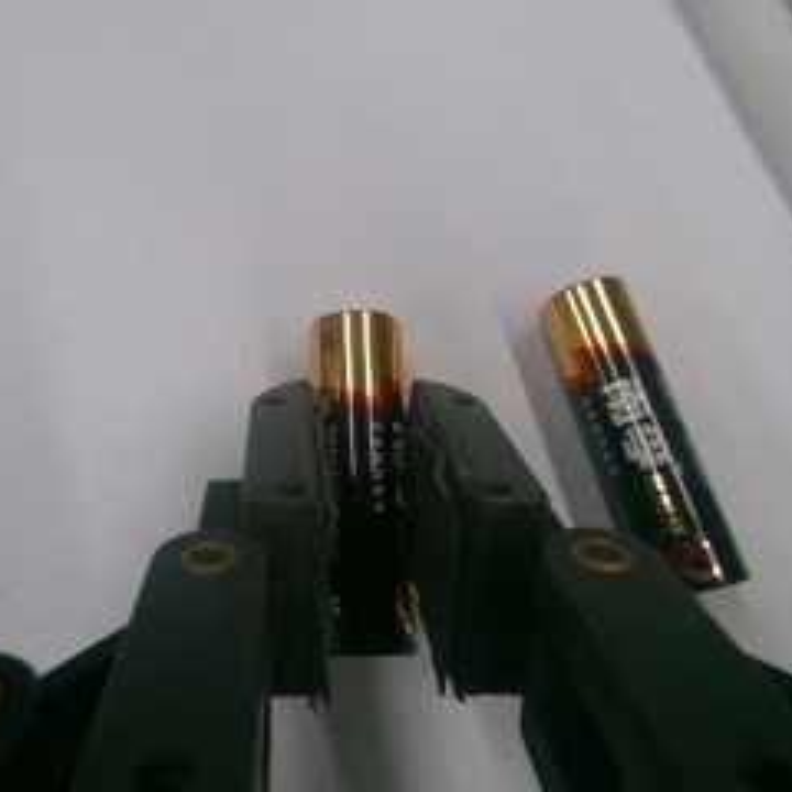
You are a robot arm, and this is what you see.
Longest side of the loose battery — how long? 48 millimeters
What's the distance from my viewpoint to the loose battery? 104 millimeters
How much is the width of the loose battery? 14 millimeters
